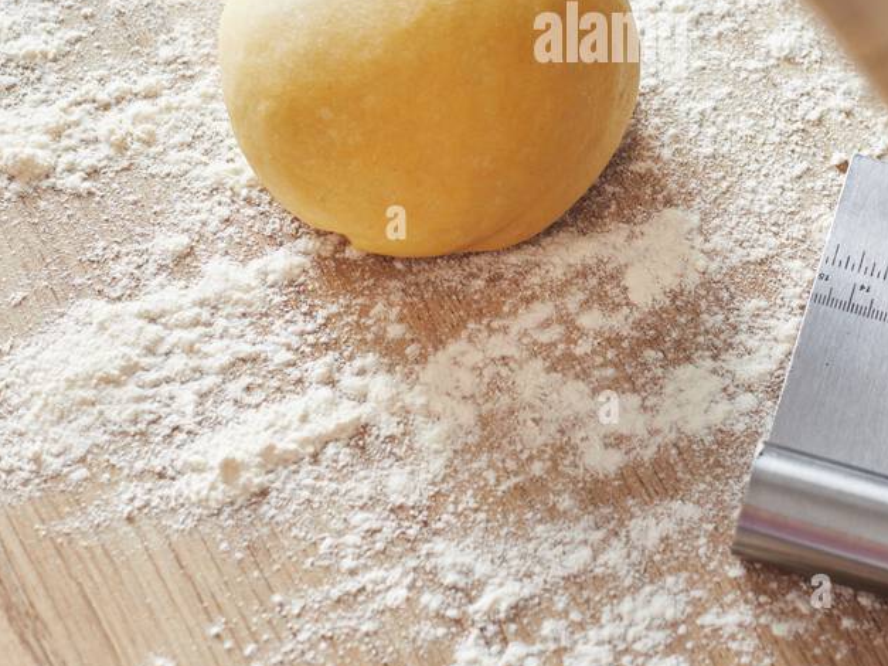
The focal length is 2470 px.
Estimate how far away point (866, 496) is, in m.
0.620
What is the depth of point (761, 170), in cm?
70.7
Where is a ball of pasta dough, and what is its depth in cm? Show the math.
Location: (429, 60)
Edge pixels: (220, 51), (638, 67)
Span in the image = sqrt((638 - 220)^2 + (67 - 51)^2) = 418 px
Physical span: about 11.0 cm
Distance = focal length * physical span / span in the image = 2470 * 11.0 / 418 = 65.0 cm
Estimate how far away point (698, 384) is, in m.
0.665
